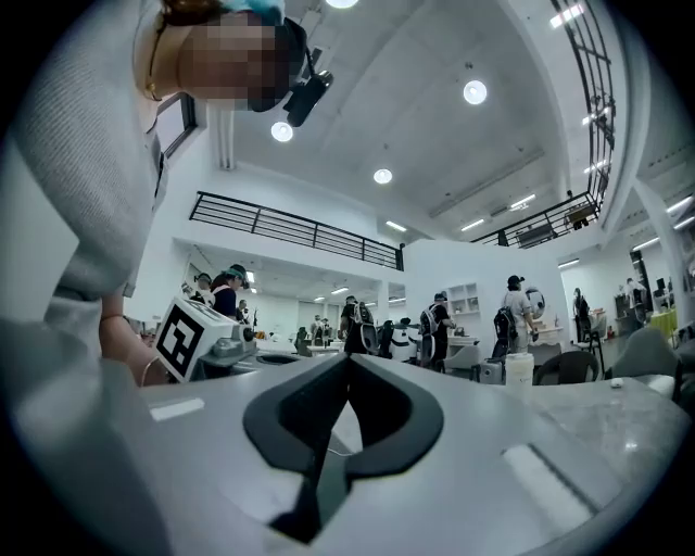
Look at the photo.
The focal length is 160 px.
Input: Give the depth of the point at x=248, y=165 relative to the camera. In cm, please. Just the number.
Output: 368.2
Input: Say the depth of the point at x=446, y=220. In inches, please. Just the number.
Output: 276.5
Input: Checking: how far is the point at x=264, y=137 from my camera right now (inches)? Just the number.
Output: 143.4
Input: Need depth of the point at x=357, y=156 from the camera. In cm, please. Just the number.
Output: 452.4
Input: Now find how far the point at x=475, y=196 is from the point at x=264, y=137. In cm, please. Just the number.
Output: 776.1
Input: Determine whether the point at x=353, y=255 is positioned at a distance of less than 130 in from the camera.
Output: nope
